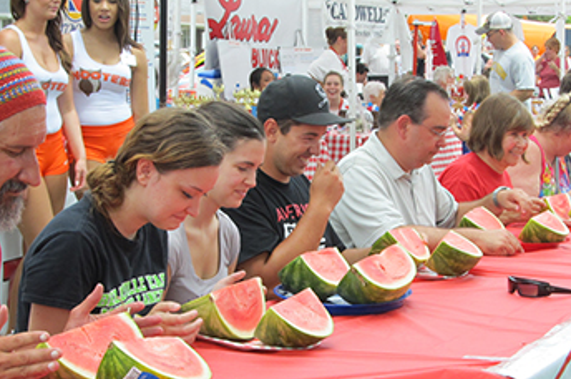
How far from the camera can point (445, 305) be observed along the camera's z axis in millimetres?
2711

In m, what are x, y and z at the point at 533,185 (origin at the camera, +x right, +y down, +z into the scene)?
(1.60, -0.03, 5.44)

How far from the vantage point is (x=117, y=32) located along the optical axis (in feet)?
18.6

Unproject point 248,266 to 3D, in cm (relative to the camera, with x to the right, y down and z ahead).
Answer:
(-15, 32, 350)

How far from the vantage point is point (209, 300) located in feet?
7.72

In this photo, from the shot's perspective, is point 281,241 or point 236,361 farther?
point 281,241

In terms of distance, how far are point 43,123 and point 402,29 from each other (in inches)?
545

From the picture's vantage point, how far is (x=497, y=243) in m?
3.59

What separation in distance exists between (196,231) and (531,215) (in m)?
1.94

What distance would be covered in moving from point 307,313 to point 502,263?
1432 millimetres

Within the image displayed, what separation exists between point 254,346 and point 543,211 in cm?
245

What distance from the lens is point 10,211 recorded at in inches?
79.6

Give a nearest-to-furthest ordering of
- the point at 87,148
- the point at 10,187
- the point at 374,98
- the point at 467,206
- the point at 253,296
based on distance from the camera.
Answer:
1. the point at 10,187
2. the point at 253,296
3. the point at 467,206
4. the point at 87,148
5. the point at 374,98

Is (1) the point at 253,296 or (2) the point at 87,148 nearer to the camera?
(1) the point at 253,296

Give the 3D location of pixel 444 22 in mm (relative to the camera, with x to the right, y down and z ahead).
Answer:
(4187, -4401, 22403)

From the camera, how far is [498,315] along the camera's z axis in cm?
255

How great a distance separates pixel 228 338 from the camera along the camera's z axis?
2298 mm

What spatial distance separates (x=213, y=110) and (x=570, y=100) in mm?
3160

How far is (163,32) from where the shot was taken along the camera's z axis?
548 cm

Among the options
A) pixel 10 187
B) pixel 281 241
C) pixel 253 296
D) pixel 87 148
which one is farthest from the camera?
pixel 87 148

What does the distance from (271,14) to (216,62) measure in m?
1.05

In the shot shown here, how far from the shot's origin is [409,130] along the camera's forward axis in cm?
410

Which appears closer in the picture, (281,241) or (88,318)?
(88,318)
